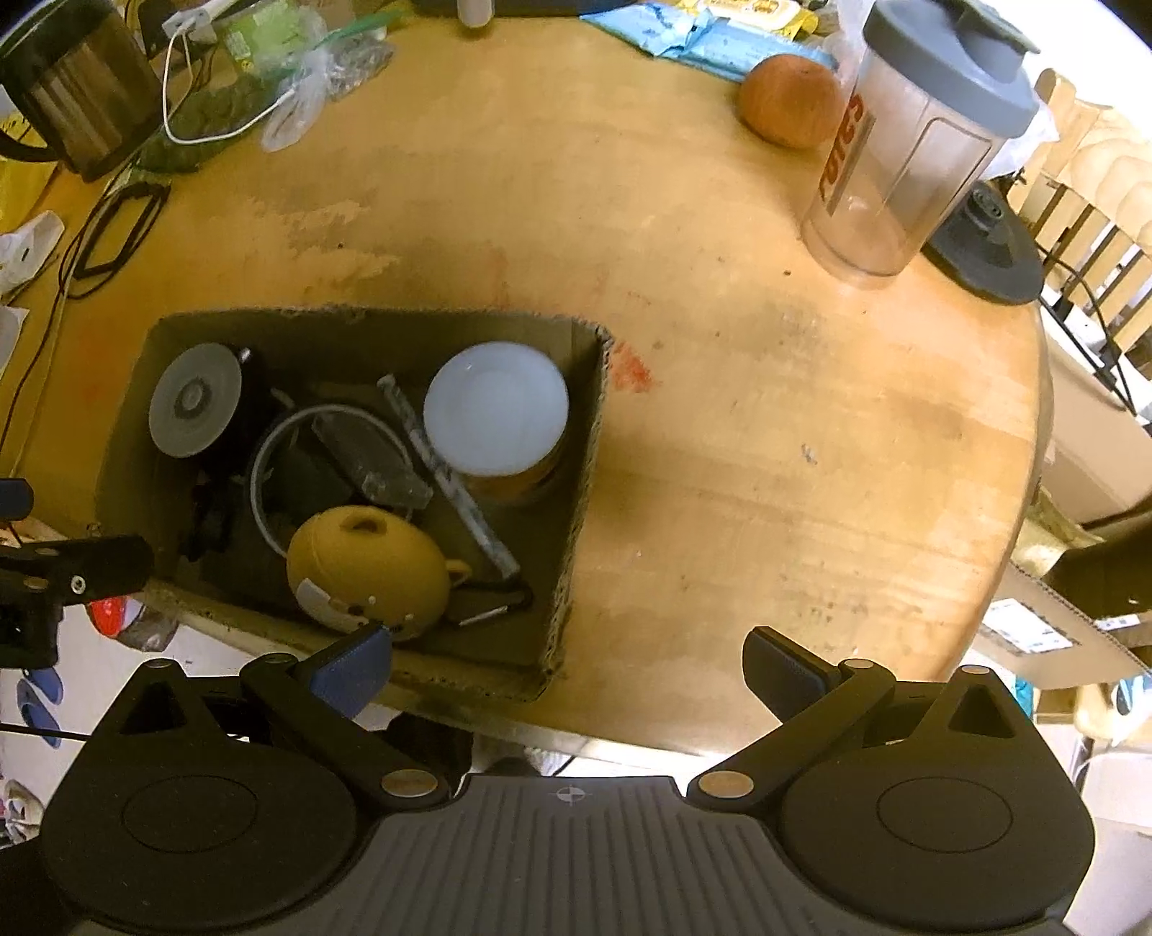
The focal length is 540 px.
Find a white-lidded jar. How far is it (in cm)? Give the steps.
Position in the image: (497, 417)
Opposite edges: (446, 464), (557, 365)
Size in the image = √((557 − 446)² + (464 − 365)²) = 149 px
Actual size ≈ 5.5 cm
Depth = focal length × actual size ÷ size in the image = 540 × 5.5 ÷ 149 = 19.9 cm
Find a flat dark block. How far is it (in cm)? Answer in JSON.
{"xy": [371, 461], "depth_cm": 22.7}
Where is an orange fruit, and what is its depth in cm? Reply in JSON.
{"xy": [792, 100], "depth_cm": 27.2}
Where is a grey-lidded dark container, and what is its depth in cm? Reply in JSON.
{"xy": [194, 400], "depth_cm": 20.5}
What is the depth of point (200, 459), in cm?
20.8
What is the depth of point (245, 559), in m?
0.233
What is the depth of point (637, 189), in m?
0.305
